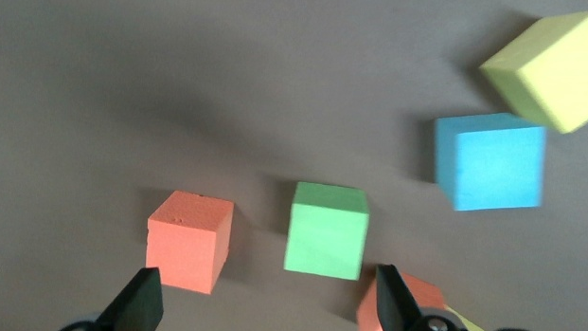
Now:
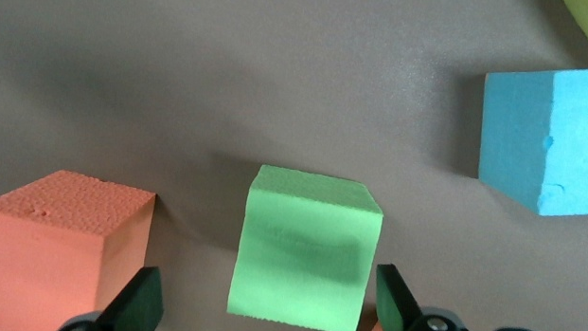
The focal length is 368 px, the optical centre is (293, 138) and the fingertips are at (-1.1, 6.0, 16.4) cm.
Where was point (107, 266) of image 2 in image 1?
[216, 248]
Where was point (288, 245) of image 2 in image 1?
[317, 233]
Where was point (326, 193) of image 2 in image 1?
[337, 201]
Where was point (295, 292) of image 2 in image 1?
[322, 258]
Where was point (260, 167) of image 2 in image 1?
[297, 184]
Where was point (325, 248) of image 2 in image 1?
[337, 234]
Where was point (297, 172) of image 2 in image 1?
[320, 185]
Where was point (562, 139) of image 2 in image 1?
[469, 169]
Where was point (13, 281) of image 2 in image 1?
[170, 258]
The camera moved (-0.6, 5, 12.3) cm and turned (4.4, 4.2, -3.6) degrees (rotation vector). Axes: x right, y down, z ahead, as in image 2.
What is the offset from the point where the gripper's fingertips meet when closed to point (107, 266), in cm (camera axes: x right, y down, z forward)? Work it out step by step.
In image 1: (216, 248)
Lens distortion: small
Corrected for the turn = (216, 248) rotated by (-4.4, -4.2, 3.6) degrees = (177, 276)
Disparity in x = 177 - 107 = 70 px
Pixels from centre = 177 - 293 = -116 px
Depth = (focal length × move right - pixels from centre × move ahead) / disparity = (368 × (-0.6) - (-116) × 12.3) / 70 = (-220.8 - (-1426.8)) / 70 = 1206 / 70 = 17.2 cm
Right of the camera ≈ -8.8 cm
Down from the camera ≈ 6.1 cm
Offset = (right, down, depth) - fingertips = (-8.8, 6.1, 17.2) - (-1.1, 6.0, 16.4) = (-7.7, 0.1, 0.8) cm
Would closing now pinch that exact spot? no
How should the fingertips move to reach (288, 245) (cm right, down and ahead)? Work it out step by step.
In image 1: (317, 233)
Lens distortion: small
Corrected for the turn = (317, 233) rotated by (-4.4, -4.2, 3.6) degrees = (283, 264)
Disparity in y = 264 - 245 = 19 px
Pixels from centre = 264 - 138 = 126 px
Depth = (focal length × move down - pixels from centre × move ahead) / disparity = (368 × 5 - 126 × 12.3) / 19 = (1840 - 1549.8) / 19 = 290.2 / 19 = 15.3 cm
Right of the camera = (x - centre x) × depth / focal length = (288 - 293) × 15.3 / 368 = -0.2 cm
Down from the camera = (y - centre y) × depth / focal length = (245 - 138) × 15.3 / 368 = 4.4 cm
Offset = (right, down, depth) - fingertips = (-0.2, 4.4, 15.3) - (-1.1, 6.0, 16.4) = (0.9, -1.6, -1.1) cm
Would closing now pinch that exact spot? maybe
